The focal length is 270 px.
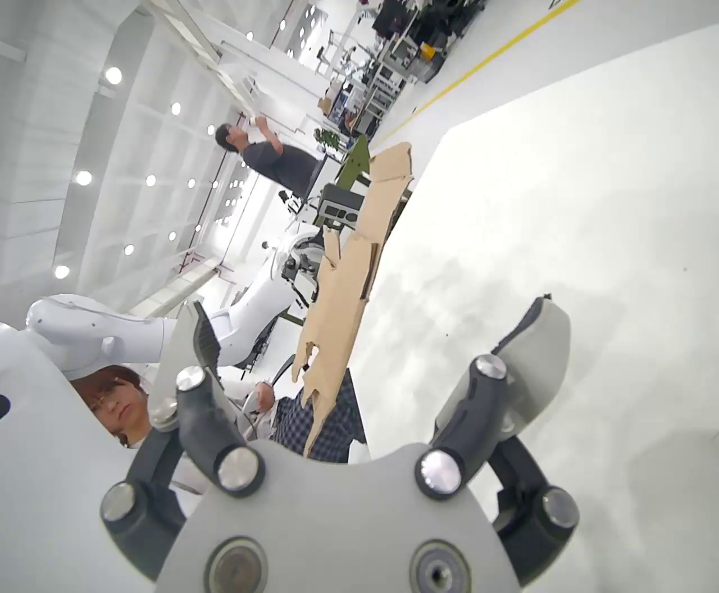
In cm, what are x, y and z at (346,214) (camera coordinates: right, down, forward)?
(-0.5, -9.7, 35.7)

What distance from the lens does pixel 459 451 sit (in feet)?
0.201

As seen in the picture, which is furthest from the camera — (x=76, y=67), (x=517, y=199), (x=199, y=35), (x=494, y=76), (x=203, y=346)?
(x=199, y=35)

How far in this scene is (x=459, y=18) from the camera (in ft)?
8.767

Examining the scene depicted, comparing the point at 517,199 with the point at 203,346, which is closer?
the point at 203,346

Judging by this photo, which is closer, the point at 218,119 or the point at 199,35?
the point at 199,35

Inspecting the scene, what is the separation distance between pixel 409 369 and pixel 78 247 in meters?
5.607

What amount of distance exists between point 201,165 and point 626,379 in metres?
7.252

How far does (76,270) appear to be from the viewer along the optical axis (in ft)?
13.051

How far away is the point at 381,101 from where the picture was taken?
4.597 meters

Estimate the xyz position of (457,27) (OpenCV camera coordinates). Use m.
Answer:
(1.208, -2.903, 2.742)

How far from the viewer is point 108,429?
0.655 meters

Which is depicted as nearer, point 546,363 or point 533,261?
point 546,363

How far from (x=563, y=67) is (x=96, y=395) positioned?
232.2cm

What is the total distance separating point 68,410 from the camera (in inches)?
11.69

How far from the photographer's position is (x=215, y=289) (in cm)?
628.8

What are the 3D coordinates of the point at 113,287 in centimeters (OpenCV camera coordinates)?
(-449.0, 2.4, 487.6)

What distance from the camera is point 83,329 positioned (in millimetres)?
411

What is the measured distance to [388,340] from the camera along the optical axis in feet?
1.634

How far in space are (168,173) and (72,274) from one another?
2.493 meters

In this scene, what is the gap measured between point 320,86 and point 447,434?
620.5 cm

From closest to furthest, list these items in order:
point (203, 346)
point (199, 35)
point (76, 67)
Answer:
1. point (203, 346)
2. point (76, 67)
3. point (199, 35)

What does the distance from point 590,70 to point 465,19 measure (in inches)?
146.54
